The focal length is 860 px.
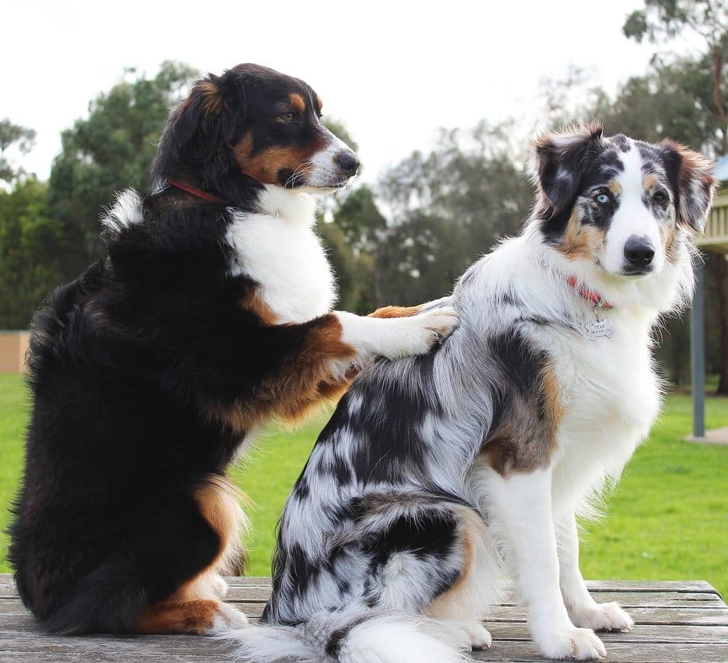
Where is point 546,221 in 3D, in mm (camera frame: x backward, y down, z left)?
(-3324, -426, -709)

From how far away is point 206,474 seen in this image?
11.0 feet

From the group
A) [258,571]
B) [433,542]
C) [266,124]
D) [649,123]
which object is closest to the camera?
[433,542]

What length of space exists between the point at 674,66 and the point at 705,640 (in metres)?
29.3

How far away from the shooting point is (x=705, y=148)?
2875 cm

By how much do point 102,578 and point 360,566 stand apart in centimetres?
96

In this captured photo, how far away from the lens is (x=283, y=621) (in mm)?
3123

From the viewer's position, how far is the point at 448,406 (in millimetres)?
3092

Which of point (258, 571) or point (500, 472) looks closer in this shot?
point (500, 472)

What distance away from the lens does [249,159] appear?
3.69m

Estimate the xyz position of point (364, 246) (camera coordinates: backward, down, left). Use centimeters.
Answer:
(-3158, -313, -3)

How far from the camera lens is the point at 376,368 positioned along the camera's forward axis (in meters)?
3.33

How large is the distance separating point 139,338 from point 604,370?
5.79 feet

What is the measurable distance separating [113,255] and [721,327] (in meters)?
29.1

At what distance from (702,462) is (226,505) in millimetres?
10580

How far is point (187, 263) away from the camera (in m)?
3.41

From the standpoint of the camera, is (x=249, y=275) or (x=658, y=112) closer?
(x=249, y=275)

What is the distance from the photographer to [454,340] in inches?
128

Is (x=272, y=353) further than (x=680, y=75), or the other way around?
(x=680, y=75)

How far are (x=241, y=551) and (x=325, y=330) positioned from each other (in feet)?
3.97

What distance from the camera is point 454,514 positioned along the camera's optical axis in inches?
118

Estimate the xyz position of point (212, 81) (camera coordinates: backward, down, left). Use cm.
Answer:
(-379, -111, 67)

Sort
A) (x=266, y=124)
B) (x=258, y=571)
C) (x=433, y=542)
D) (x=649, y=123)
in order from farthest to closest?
(x=649, y=123) > (x=258, y=571) > (x=266, y=124) > (x=433, y=542)
